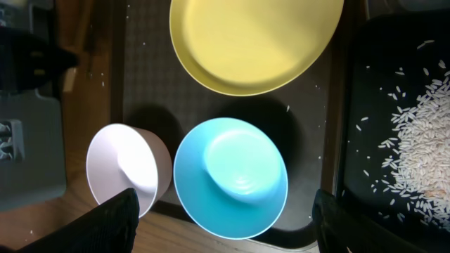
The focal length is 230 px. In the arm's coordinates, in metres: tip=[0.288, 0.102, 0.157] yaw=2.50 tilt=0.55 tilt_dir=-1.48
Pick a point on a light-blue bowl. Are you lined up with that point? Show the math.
Light-blue bowl: at (230, 175)
Where the gripper would land: (280, 155)
Error right in the image ≈ -0.059 m
Error up in the image ≈ -0.028 m
Image right, in the arm's axes = (cos(yaw), sin(yaw)) = (cos(2.50), sin(2.50)) = (-0.801, 0.598)
Image up, in the arm's axes = (-sin(yaw), cos(yaw)) = (-0.598, -0.801)
Move = error right * image right + error up * image up = -0.059 * (-0.801, 0.598) + (-0.028) * (-0.598, -0.801) = (0.064, -0.013) m
Target = tip + move = (0.288, 0.102) + (0.064, -0.013) = (0.352, 0.089) m
Distance to move = sqrt(0.064^2 + (-0.013)^2) = 0.065 m
Lined up (within 0.02 m)? 0.065 >= 0.02, so no
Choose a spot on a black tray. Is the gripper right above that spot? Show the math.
Black tray: at (389, 38)
Where the gripper would land: (280, 155)
Error right in the image ≈ 0.097 m
Error up in the image ≈ 0.112 m
Image right, in the arm's axes = (cos(yaw), sin(yaw)) = (cos(2.50), sin(2.50)) = (-0.801, 0.598)
Image up, in the arm's axes = (-sin(yaw), cos(yaw)) = (-0.598, -0.801)
Move = error right * image right + error up * image up = 0.097 * (-0.801, 0.598) + 0.112 * (-0.598, -0.801) = (-0.145, -0.032) m
Target = tip + move = (0.288, 0.102) + (-0.145, -0.032) = (0.143, 0.070) m
Distance to move = sqrt((-0.145)^2 + (-0.032)^2) = 0.148 m
Lined up (within 0.02 m)? 0.148 >= 0.02, so no
